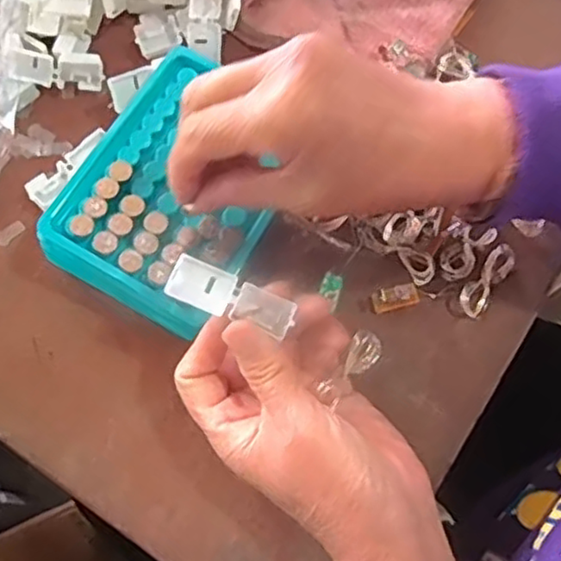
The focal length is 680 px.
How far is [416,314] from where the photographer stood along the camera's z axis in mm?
355

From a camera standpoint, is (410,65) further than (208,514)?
Yes

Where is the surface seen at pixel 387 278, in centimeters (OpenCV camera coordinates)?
(5.5, -0.1, 35.8)

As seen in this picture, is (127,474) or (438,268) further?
(438,268)

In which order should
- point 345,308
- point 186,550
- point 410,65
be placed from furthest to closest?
point 410,65 > point 345,308 > point 186,550

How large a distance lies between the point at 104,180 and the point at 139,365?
96 millimetres

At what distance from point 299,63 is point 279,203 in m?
0.059

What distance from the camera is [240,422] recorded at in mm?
291

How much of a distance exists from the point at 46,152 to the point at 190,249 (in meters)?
0.126

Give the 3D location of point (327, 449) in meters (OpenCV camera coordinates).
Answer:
(0.018, 0.067, 0.269)

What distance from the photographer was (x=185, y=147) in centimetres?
26.7

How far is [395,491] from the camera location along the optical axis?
0.273 metres

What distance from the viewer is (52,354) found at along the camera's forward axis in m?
0.342

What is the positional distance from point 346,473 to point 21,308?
19.5 centimetres

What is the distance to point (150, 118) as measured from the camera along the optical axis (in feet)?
1.164

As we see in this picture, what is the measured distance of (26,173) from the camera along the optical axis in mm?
382

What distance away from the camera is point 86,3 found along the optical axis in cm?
38.3

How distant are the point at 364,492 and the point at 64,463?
15.0 cm

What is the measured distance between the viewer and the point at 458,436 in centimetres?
33.1

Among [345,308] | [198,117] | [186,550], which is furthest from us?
[345,308]

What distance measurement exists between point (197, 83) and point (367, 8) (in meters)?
0.182

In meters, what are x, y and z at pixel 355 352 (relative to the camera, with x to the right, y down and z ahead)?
(0.033, 0.033, 0.311)

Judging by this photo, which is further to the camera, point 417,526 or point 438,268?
point 438,268
